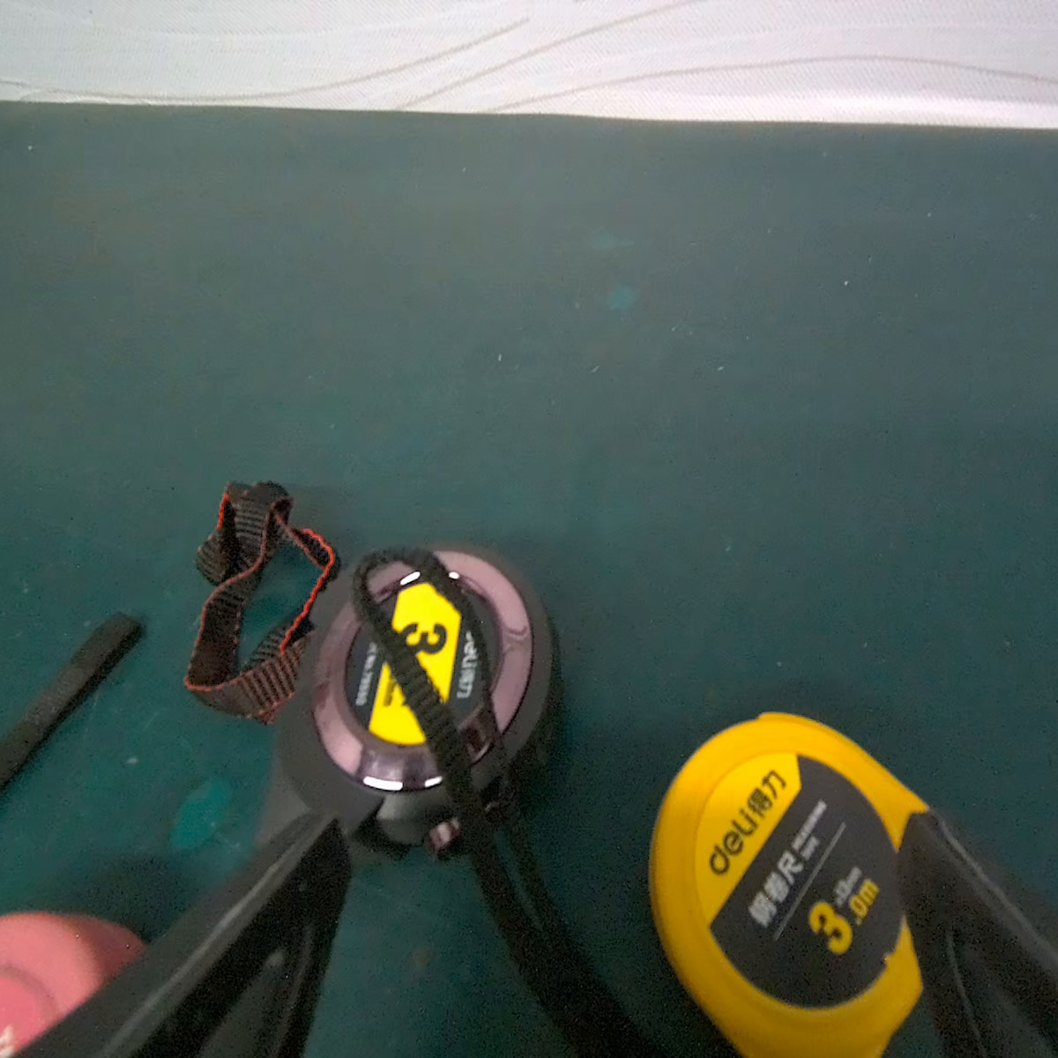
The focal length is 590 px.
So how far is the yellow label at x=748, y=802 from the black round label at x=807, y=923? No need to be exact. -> approximately 21 millimetres
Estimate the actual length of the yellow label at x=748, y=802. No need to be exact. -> approximately 29 millimetres
